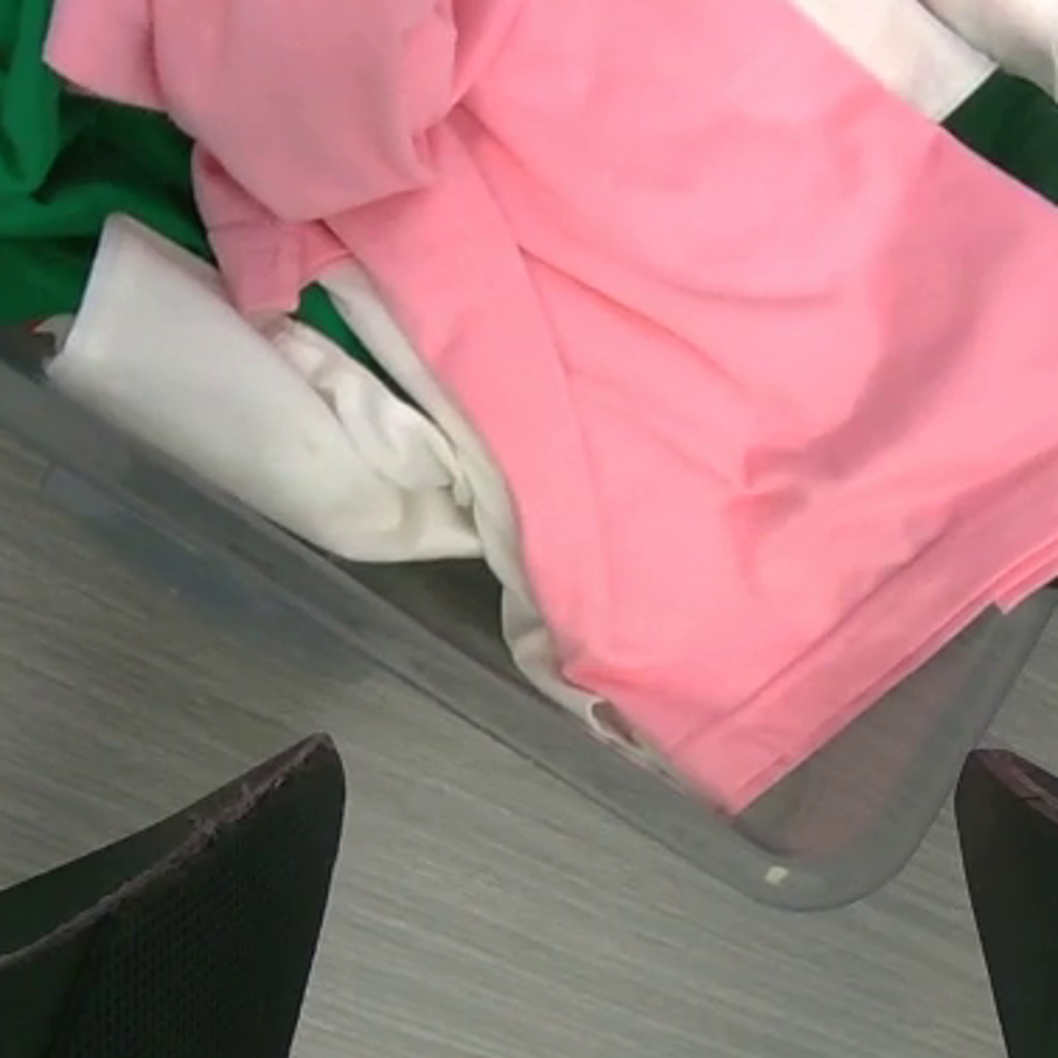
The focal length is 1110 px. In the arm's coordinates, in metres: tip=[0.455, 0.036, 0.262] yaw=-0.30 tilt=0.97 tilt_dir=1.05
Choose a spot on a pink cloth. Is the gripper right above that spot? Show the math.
Pink cloth: at (809, 391)
Going straight down, the gripper lands at: (449, 723)
Error right in the picture ≈ 0.104 m
Error up in the picture ≈ 0.107 m
Picture right, in the arm's axes = (cos(yaw), sin(yaw)) = (cos(-0.30), sin(-0.30)) = (0.955, -0.296)
Picture up, in the arm's axes = (-sin(yaw), cos(yaw)) = (0.296, 0.955)
Move = error right × picture right + error up × picture up = 0.104 × (0.955, -0.296) + 0.107 × (0.296, 0.955) = (0.131, 0.071) m
Target = tip + move = (0.455, 0.036) + (0.131, 0.071) = (0.586, 0.107) m
Distance to move = √(0.131² + 0.071²) = 0.149 m
Lined up (within 0.02 m)? 0.149 ≥ 0.02, so no
